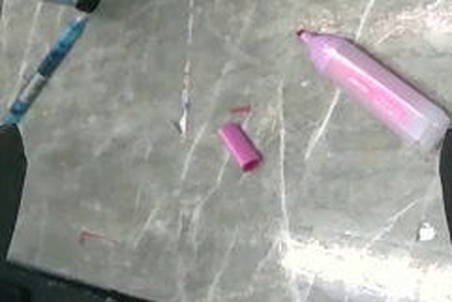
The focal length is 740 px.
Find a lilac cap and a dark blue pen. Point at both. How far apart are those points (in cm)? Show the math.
Lilac cap: at (246, 154), depth: about 43.8 cm
Dark blue pen: at (38, 79), depth: about 57.5 cm
Offset across the image: about 16.9 cm
Depth offset = 57.5 - 43.8 = 13.7 cm
Distance = sqrt(offset across the image^2 + depth offset^2) = sqrt(16.9^2 + 13.7^2) = 21.8 cm
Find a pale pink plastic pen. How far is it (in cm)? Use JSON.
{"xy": [338, 59], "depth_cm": 39.9}
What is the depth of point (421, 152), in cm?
37.9
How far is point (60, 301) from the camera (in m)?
0.54
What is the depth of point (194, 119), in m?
0.48
